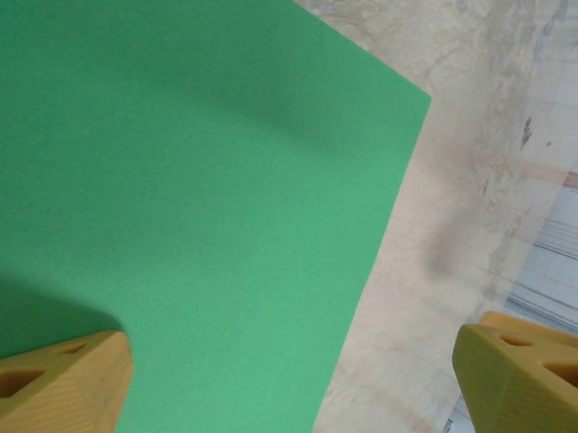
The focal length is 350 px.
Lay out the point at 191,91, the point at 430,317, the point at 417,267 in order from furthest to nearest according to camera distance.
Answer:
the point at 430,317 → the point at 417,267 → the point at 191,91

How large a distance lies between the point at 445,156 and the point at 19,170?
0.636 feet

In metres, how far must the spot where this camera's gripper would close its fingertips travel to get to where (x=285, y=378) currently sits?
0.079

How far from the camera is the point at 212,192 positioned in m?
0.097

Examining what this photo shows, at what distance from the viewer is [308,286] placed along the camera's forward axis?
0.146 m

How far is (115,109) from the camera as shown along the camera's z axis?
73 millimetres

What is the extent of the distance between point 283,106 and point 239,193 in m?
0.028

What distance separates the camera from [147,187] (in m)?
0.084

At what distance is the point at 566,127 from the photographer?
0.402 metres

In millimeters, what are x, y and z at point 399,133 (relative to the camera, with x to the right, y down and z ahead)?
(49, -35, 151)

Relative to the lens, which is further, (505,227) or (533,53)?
(505,227)

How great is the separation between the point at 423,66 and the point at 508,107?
5.29 inches

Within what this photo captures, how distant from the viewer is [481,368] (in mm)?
81

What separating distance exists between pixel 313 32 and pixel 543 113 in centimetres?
30.8

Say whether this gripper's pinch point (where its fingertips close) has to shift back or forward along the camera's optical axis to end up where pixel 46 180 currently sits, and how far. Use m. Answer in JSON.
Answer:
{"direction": "back", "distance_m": 0.025}

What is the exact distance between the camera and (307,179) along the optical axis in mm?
121

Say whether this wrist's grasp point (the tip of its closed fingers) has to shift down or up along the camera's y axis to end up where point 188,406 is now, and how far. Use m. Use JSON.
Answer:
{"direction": "down", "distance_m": 0.033}

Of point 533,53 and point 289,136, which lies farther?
point 533,53

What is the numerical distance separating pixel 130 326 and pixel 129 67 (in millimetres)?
65

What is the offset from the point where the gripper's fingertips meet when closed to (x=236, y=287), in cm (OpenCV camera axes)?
(-1.7, -1.0, 2.3)

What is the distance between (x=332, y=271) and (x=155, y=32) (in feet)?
0.374

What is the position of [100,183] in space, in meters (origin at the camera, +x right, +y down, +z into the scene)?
(-0.040, -0.007, 0.076)

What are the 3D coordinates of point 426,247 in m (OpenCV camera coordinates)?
(0.092, 0.022, 0.228)

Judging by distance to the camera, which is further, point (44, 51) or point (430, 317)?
point (430, 317)

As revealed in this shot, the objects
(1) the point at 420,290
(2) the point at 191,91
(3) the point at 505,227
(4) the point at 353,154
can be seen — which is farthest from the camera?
(3) the point at 505,227

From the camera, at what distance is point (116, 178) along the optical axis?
78mm

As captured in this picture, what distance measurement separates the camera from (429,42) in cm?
14.5
